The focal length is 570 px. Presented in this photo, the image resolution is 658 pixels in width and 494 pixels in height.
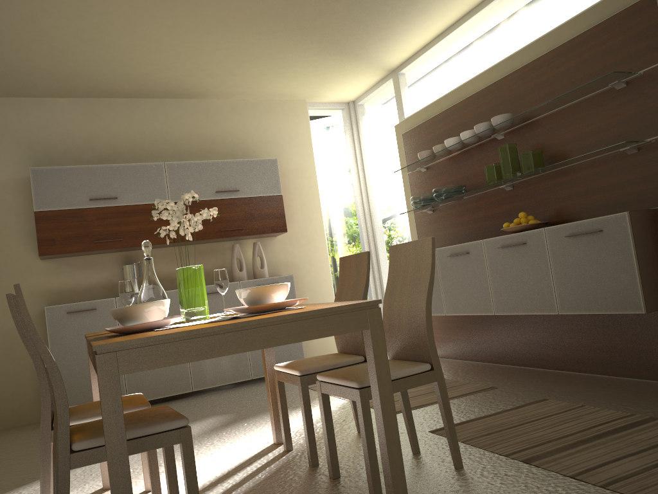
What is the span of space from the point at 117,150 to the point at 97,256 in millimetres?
1072

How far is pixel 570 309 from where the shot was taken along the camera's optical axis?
11.8 feet

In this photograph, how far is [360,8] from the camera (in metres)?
4.52

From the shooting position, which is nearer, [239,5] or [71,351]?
[239,5]

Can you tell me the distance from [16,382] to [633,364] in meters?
4.95

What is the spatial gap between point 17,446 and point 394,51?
4645 millimetres

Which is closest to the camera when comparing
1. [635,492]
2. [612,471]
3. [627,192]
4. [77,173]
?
[635,492]

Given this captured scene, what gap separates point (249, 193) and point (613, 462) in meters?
4.25

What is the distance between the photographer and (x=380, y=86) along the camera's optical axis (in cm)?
629

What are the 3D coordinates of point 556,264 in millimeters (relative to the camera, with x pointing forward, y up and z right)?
(3655, -109, 1461)

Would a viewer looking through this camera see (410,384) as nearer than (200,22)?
Yes

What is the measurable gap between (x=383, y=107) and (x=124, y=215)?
2.98m

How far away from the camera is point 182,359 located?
1.81 meters

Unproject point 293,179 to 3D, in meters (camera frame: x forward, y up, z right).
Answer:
(6.38, 0.76, -0.40)

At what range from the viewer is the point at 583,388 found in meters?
3.58

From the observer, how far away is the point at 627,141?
3.49 m

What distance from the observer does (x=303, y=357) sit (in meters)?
5.82

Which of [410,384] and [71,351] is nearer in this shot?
[410,384]

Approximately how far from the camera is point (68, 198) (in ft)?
16.7

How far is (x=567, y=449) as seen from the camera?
2.52 meters

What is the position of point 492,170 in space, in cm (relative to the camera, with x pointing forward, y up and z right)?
(431, 58, 124)

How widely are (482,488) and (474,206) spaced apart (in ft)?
9.82

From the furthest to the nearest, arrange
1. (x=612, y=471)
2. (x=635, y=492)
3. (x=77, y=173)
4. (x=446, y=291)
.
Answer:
(x=77, y=173) → (x=446, y=291) → (x=612, y=471) → (x=635, y=492)
